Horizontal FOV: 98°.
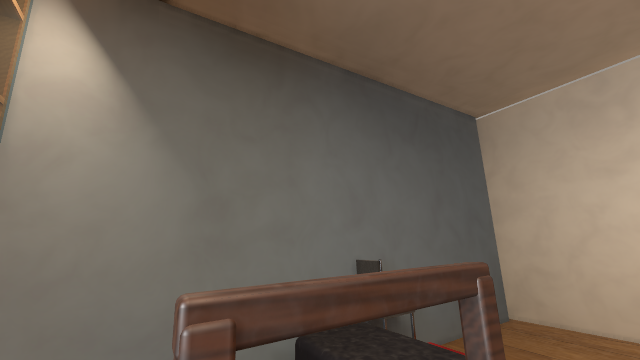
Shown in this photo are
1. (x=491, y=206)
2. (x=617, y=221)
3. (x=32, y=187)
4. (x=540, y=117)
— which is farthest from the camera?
(x=491, y=206)

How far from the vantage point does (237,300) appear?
0.814 feet

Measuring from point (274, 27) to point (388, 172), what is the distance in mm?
1667

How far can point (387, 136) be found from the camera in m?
2.933

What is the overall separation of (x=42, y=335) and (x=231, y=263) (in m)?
0.923

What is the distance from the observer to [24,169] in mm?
1419

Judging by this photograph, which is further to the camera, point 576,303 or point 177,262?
point 576,303

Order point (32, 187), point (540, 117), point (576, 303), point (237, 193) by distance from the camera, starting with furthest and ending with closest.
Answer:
point (540, 117) → point (576, 303) → point (237, 193) → point (32, 187)

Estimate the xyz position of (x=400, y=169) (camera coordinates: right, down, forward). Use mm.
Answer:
(846, -110, 2936)

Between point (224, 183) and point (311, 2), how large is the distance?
143.6 cm

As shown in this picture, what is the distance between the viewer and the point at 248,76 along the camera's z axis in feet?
7.240

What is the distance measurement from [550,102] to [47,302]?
15.769ft

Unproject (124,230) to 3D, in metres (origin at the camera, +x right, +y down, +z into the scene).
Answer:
(-1.110, 0.287, 1.586)

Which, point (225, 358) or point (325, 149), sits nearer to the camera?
point (225, 358)

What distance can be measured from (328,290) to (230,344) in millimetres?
107

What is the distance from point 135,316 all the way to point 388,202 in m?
2.141

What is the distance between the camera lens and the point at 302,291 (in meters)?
0.282

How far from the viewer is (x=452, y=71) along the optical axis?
9.515 feet

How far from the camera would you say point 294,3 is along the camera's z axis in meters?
2.016

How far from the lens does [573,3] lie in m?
2.097

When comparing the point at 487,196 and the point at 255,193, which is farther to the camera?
the point at 487,196

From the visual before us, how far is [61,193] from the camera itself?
147.6 cm

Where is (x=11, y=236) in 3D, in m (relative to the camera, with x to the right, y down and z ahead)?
(-1.488, 0.273, 1.348)
